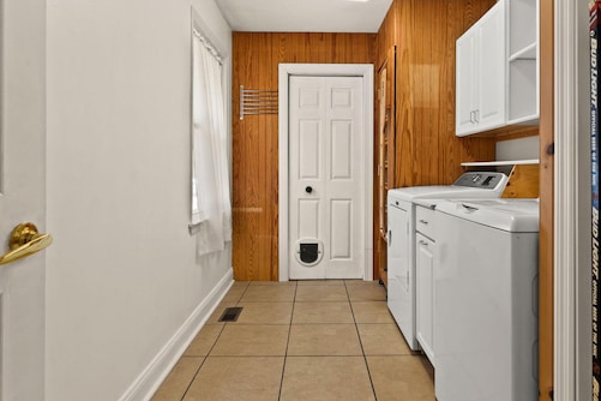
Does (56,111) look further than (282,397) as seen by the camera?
No

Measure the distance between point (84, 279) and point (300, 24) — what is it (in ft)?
9.76

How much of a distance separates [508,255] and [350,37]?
3146 mm

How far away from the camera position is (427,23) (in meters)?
2.84

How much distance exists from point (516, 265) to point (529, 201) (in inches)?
28.0

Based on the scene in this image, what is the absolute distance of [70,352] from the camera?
1.29 meters

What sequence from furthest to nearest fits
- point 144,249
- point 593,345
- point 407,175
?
point 407,175 > point 144,249 > point 593,345

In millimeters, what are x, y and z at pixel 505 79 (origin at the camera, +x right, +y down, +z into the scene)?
(1206, -709, 2118)

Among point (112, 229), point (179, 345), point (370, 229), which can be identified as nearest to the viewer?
point (112, 229)

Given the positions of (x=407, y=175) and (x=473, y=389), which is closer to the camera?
(x=473, y=389)

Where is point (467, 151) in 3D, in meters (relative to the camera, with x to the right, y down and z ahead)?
(1.32, -0.39, 2.89)

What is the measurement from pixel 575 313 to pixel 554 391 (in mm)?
240

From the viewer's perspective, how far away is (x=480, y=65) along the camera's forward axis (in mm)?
2416

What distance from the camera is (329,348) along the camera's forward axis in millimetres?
2358

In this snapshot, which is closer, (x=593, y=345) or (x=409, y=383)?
(x=593, y=345)

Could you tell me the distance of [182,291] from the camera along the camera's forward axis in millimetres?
2385

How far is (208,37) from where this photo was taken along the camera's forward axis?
2835 millimetres

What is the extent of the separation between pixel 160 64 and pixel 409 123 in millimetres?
1824

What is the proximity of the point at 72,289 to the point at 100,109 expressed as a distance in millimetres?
644

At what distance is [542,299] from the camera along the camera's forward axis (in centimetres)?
107

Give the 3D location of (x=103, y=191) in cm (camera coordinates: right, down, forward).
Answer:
(-74, -4, 146)

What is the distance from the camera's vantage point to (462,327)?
1440 mm

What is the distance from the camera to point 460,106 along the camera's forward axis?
274cm
